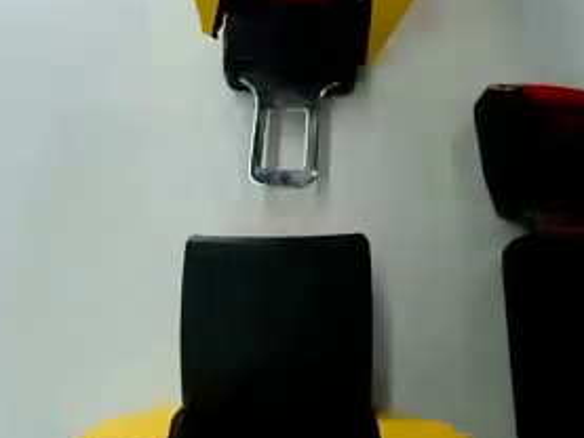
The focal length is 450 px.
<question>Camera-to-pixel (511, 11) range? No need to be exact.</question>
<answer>roughly 0.18m</answer>
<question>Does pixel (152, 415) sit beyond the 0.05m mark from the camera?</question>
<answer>yep</answer>
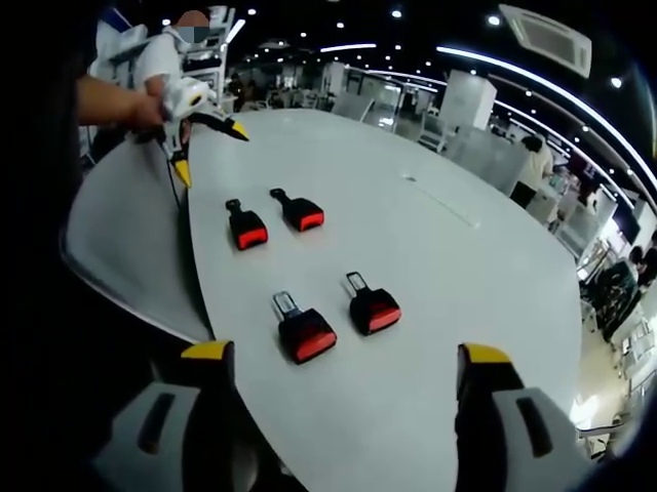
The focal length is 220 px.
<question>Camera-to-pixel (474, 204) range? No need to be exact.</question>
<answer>roughly 0.61m</answer>
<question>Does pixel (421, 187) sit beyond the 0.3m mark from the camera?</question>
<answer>yep</answer>
